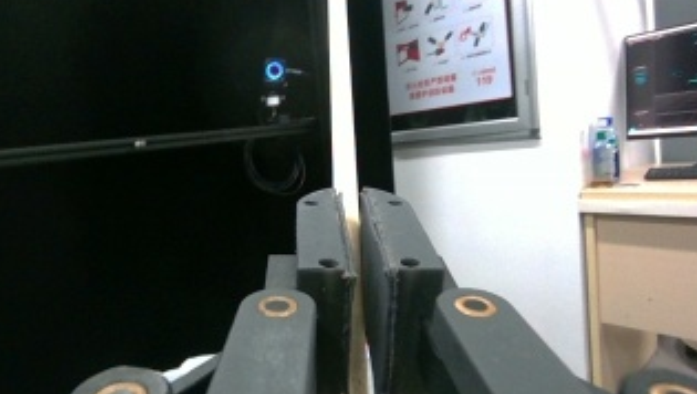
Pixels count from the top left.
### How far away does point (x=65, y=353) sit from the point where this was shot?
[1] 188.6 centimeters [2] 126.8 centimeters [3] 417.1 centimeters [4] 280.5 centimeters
2

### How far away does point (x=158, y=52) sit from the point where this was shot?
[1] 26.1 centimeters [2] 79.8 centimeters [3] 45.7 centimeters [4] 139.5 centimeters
4

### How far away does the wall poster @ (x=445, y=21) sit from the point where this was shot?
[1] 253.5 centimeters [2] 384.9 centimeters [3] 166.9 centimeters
3

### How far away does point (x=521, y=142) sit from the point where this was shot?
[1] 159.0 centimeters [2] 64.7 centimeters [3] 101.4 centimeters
1

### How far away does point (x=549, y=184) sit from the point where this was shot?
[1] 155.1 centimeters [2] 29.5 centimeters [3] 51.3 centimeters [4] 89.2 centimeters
1

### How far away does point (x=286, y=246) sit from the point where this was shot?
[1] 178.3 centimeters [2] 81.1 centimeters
1

